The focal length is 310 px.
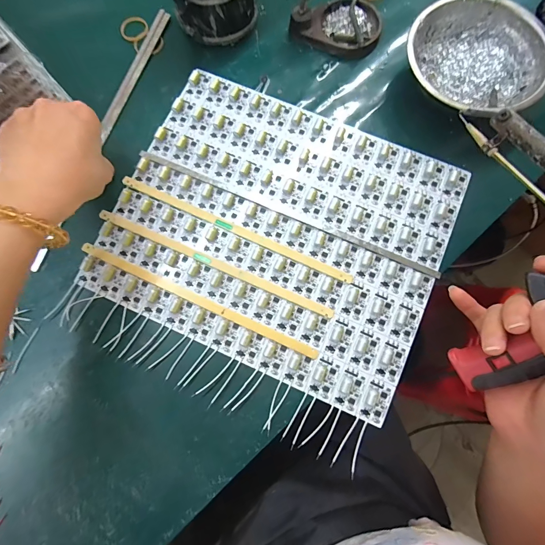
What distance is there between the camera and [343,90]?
1.046 feet

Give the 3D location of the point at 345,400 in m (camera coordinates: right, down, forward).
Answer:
(0.060, 0.106, 0.256)

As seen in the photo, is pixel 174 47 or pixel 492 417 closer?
pixel 492 417

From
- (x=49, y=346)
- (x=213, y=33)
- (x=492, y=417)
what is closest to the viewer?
(x=492, y=417)

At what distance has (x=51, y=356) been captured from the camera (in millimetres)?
270

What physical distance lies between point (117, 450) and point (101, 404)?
0.129ft

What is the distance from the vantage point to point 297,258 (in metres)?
0.279

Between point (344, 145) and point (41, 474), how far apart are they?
38.9 centimetres

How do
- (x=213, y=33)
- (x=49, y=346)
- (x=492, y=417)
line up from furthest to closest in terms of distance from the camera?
(x=213, y=33), (x=49, y=346), (x=492, y=417)

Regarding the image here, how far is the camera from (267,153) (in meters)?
0.302

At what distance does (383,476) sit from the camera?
13.79 inches

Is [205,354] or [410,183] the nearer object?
[205,354]

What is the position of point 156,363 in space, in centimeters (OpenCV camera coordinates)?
(-9.9, 7.7, 26.5)

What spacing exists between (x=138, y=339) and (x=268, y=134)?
22.7 centimetres

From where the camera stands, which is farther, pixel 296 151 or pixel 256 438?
pixel 296 151

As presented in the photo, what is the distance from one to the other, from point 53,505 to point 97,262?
7.83 inches

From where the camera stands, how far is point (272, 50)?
13.01 inches

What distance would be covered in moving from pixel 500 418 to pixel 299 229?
0.694 feet

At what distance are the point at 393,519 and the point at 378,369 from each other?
6.86 inches

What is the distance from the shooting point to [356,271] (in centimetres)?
27.7

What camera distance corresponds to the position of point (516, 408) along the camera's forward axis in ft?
0.730

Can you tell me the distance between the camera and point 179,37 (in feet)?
1.107

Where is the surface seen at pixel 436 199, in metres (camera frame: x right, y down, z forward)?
(0.152, -0.068, 0.289)
